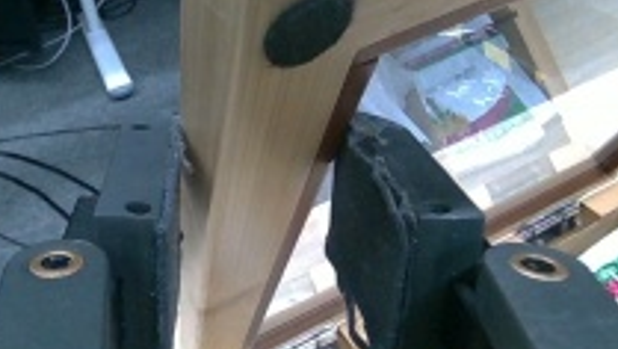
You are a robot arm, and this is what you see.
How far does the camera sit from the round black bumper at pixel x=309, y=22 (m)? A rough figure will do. 0.08
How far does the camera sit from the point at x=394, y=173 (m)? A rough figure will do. 0.09
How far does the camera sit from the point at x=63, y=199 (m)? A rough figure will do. 1.35
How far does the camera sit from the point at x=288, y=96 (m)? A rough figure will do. 0.09
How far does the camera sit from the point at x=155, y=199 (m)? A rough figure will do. 0.08
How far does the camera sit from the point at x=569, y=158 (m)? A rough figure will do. 0.28
